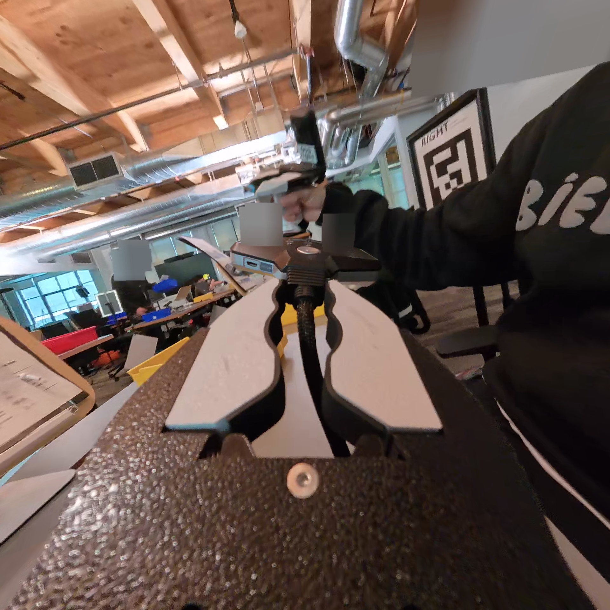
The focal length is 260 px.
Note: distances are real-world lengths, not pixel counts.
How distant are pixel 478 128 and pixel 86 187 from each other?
14.476 feet

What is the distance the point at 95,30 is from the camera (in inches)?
93.64

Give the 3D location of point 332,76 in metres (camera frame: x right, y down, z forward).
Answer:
(0.386, -3.257, 3.641)

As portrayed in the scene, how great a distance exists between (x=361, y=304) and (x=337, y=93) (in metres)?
4.638

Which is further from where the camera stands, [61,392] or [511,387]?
[61,392]

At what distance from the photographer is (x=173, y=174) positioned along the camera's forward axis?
143.21 inches

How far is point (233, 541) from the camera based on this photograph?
0.136 ft

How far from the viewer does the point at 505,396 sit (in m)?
0.340

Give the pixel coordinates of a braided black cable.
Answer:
[310, 346]

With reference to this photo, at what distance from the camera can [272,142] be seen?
11.674 ft

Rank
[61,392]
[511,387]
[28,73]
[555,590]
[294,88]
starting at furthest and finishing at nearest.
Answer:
[294,88] > [28,73] > [61,392] > [511,387] > [555,590]

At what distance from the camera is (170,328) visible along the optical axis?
3646 millimetres

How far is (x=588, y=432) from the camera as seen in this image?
0.215m

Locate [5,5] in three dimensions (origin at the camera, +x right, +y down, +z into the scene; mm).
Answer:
(-2369, -2369, 2027)

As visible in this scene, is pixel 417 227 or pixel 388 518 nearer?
pixel 388 518

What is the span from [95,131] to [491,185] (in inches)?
198.33

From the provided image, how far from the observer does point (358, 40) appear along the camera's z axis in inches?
94.24

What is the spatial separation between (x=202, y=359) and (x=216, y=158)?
423.6 centimetres
